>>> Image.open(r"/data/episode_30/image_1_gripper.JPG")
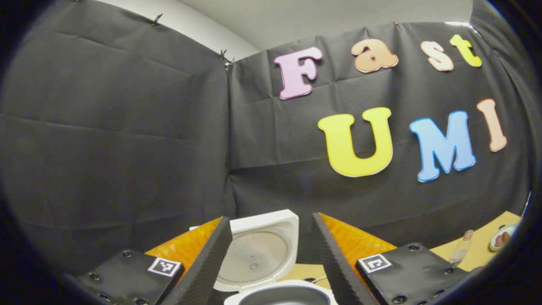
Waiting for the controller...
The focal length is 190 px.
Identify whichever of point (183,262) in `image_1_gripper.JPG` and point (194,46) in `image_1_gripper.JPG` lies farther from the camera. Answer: point (194,46) in `image_1_gripper.JPG`
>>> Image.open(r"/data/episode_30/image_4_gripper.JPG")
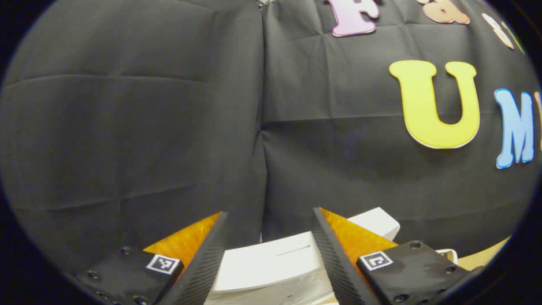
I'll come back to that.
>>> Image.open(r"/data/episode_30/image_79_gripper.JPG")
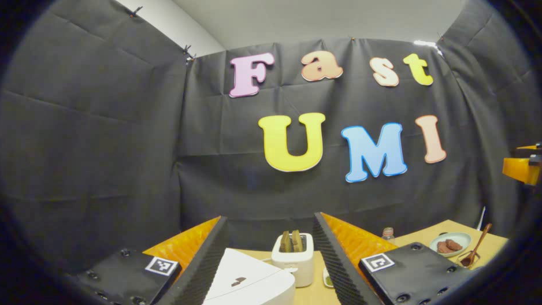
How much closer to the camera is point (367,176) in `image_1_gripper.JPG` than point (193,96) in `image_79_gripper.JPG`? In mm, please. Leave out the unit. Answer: 413
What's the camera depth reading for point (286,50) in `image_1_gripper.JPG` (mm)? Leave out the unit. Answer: 1040
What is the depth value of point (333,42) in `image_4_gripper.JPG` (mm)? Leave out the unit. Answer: 587
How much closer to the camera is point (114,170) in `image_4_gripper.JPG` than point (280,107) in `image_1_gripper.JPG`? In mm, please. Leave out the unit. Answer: 612
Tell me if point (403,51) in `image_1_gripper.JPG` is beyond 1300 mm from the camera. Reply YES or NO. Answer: NO.
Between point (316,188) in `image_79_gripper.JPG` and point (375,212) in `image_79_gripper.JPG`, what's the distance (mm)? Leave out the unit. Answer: 358
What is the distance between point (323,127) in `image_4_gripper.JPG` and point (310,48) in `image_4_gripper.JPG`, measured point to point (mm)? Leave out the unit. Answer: 393
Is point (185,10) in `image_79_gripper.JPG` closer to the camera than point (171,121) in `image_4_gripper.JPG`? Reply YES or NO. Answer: NO.
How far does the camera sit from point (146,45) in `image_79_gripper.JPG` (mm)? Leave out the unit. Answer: 762
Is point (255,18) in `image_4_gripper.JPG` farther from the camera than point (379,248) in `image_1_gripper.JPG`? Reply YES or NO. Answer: YES.
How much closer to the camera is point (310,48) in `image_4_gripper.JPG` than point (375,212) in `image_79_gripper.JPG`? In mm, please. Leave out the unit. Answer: 154
